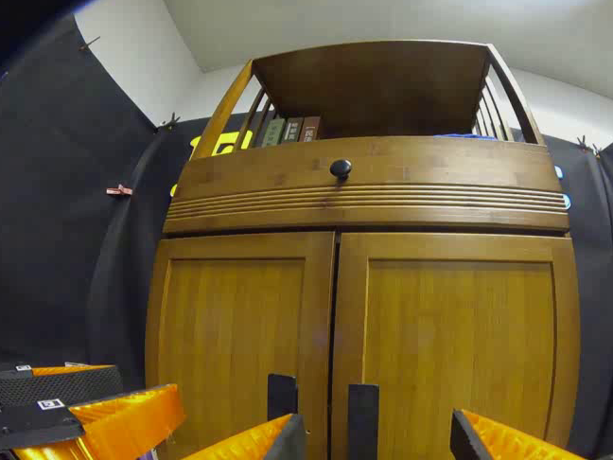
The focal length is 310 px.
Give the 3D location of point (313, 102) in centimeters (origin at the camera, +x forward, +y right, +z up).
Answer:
(79.7, 0.1, 41.1)

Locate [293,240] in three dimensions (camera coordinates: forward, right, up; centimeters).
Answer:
(36.7, -1.6, -1.5)

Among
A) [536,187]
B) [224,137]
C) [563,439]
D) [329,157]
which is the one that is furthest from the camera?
[224,137]

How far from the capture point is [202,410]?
12.55 inches

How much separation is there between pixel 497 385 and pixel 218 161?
1.707ft

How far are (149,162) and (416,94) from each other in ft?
3.384

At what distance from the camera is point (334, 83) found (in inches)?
28.16

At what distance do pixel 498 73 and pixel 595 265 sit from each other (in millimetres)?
815

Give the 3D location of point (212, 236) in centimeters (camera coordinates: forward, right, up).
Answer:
(41.4, -13.3, -0.6)

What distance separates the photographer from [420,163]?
358 millimetres

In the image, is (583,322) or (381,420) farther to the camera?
(583,322)

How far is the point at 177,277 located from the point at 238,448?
1.143 ft

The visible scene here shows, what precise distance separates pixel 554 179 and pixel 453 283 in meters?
0.218

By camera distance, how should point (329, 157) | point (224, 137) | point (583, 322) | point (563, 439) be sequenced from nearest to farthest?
point (563, 439) → point (329, 157) → point (583, 322) → point (224, 137)

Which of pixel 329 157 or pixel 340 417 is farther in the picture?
pixel 329 157

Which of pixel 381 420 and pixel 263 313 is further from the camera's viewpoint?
pixel 263 313

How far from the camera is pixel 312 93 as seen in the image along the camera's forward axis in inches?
29.91

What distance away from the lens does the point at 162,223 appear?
1.021 m

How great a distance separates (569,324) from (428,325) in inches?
6.55

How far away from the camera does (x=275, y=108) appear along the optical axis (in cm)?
83.3

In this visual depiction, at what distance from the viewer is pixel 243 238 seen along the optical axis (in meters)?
0.392

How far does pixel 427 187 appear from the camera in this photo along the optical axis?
1.122ft

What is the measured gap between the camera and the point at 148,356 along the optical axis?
1.212 feet
